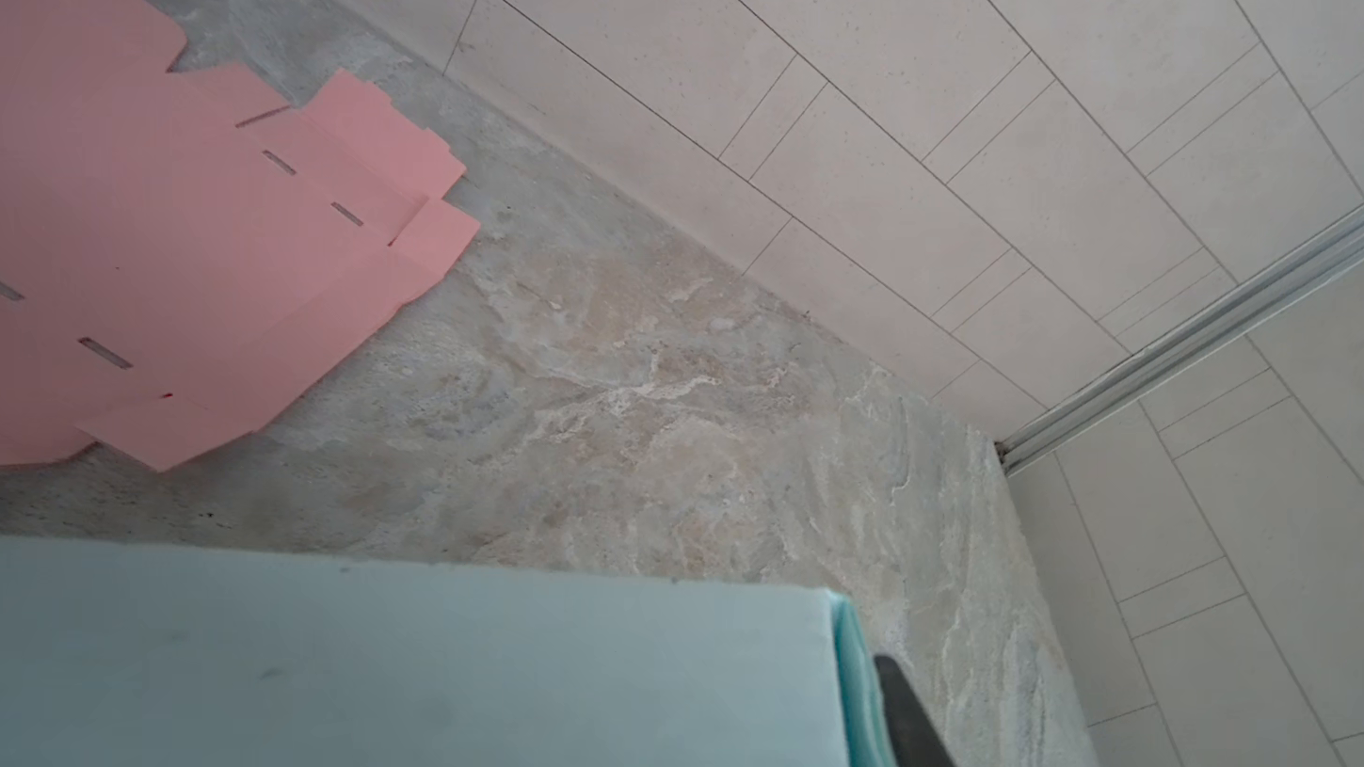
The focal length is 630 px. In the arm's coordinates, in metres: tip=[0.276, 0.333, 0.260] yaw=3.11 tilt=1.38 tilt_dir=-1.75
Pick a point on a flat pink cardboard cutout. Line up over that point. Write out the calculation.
Flat pink cardboard cutout: pixel (97, 263)
Spot straight below the gripper: (764, 697)
Gap right in the picture: about -0.206 m
Gap up in the picture: about 0.208 m
Picture right, in the arm's axes = (cos(yaw), sin(yaw)) = (cos(3.11), sin(3.11)) = (-1.000, 0.032)
Picture up, in the arm's axes = (-sin(yaw), cos(yaw)) = (-0.032, -1.000)
Move = gap right * picture right + gap up * picture up = -0.206 * (-1.000, 0.032) + 0.208 * (-0.032, -1.000) = (0.199, -0.215) m
New position = tip + move = (0.276, 0.333) + (0.199, -0.215) = (0.475, 0.118) m
Distance to move = sqrt(0.199^2 + (-0.215)^2) = 0.293 m
Lined up to begin with (within 0.02 m)? 0.293 >= 0.02, so no
